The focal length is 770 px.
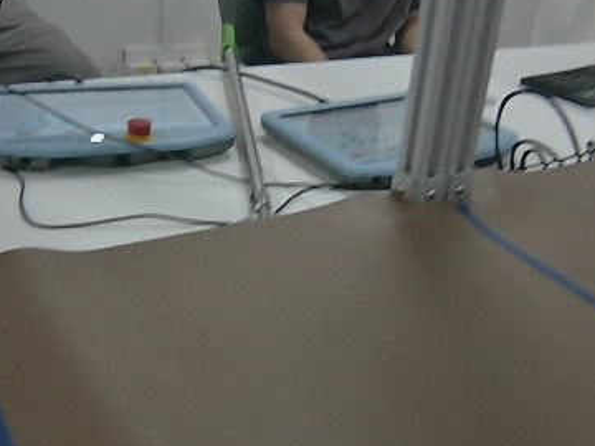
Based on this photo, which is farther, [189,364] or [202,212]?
[202,212]

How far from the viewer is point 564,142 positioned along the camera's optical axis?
0.95 m

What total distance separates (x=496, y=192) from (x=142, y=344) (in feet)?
0.96

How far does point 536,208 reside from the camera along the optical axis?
53.1cm

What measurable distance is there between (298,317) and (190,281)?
0.216ft

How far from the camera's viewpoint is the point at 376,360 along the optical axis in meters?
0.38

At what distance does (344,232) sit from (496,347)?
132 millimetres

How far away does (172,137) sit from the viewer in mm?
859

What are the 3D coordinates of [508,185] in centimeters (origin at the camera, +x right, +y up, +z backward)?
(15.4, 2.7, -56.3)

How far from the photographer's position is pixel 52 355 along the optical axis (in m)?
0.37

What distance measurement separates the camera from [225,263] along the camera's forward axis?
1.453 feet

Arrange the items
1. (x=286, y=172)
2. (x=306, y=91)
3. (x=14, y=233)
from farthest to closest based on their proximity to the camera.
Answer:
1. (x=306, y=91)
2. (x=286, y=172)
3. (x=14, y=233)

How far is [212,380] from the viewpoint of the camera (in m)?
0.36

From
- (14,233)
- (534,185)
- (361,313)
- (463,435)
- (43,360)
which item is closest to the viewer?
(463,435)

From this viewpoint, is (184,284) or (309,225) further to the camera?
(309,225)

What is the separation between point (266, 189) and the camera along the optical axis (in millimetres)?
815

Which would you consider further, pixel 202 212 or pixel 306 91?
pixel 306 91

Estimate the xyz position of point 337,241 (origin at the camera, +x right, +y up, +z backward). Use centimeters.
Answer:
(2.5, -1.2, -47.6)

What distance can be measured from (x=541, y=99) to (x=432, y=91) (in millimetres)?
526

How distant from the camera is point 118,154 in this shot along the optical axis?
837 mm

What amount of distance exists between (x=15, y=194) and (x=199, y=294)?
42.6 cm

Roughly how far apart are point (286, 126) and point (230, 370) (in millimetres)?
546

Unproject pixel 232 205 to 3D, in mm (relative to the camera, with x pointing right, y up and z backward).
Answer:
(-66, 17, -773)
